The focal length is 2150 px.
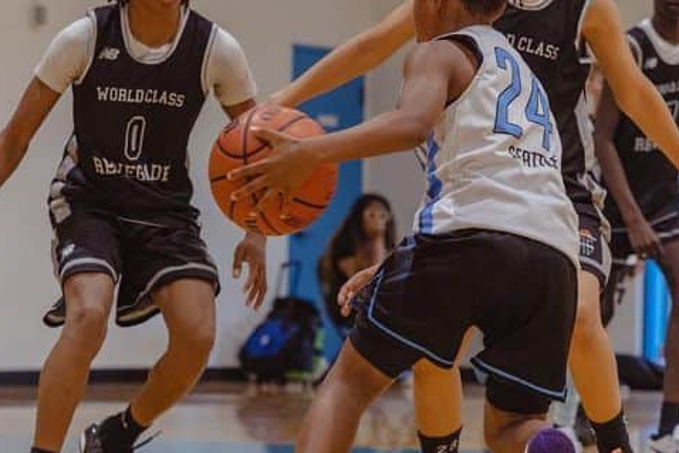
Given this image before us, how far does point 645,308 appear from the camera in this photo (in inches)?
637

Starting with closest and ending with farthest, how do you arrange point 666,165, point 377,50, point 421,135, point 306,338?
1. point 421,135
2. point 377,50
3. point 666,165
4. point 306,338

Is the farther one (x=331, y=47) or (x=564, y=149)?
(x=331, y=47)

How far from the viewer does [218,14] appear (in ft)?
50.3

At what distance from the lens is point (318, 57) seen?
653 inches

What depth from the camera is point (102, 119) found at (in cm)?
498

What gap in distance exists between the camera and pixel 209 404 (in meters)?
11.7

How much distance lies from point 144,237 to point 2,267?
927 centimetres

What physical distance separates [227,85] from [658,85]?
247cm

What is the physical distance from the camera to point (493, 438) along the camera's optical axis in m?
4.35

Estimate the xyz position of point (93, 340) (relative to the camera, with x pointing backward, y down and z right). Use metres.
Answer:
(-4.71, 0.25, -0.54)

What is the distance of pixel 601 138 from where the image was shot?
6828 millimetres

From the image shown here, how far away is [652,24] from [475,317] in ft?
11.8

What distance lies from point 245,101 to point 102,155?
0.35 m

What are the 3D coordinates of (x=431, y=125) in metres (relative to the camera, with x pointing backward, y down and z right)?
(-3.64, -0.17, 0.15)

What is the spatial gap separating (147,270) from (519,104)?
1.36 meters

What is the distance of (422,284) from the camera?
12.4ft

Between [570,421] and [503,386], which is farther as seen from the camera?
[570,421]

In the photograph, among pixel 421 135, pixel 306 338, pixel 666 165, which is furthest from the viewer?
pixel 306 338

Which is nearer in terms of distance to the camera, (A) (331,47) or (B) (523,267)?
(B) (523,267)

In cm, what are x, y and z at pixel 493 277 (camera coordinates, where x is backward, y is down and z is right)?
(-378, 9, 27)

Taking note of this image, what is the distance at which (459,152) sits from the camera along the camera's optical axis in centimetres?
383

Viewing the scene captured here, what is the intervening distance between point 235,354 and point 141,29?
10680 mm
